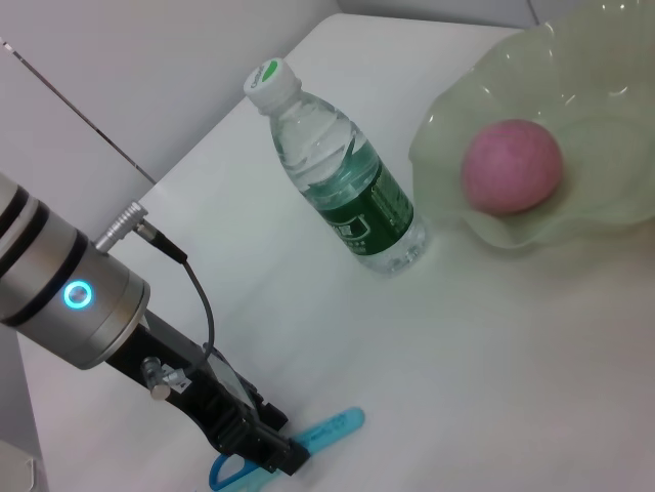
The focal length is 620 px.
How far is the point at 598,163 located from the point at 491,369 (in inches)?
6.43

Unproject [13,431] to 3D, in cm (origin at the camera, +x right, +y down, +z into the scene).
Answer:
(-44.3, 25.3, 86.5)

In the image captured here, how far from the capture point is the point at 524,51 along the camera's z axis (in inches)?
18.61

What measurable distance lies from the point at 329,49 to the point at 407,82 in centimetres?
19.5

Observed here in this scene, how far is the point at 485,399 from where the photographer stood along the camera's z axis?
0.362 m

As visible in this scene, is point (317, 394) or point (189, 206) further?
point (189, 206)

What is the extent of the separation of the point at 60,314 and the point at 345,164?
19.0 centimetres

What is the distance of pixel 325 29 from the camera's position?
835 millimetres

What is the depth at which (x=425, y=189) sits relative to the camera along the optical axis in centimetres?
42.9

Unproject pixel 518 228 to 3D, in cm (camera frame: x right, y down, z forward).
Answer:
(12.5, -1.3, 42.1)

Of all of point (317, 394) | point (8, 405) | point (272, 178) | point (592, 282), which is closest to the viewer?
point (592, 282)

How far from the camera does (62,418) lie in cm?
59.4

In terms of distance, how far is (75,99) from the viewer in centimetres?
77.3

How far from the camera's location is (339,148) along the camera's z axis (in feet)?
1.308

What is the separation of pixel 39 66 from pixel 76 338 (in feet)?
1.744

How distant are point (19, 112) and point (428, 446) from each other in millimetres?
639

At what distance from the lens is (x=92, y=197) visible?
2.698 feet

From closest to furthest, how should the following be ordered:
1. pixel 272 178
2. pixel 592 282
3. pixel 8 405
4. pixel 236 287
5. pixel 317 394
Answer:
pixel 592 282
pixel 317 394
pixel 236 287
pixel 272 178
pixel 8 405

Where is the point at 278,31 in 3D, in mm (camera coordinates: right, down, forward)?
(-77, -301, 867)

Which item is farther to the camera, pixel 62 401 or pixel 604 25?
pixel 62 401

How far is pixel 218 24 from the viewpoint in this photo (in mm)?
823

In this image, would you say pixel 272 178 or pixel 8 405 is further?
pixel 8 405

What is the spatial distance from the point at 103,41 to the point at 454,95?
490 mm
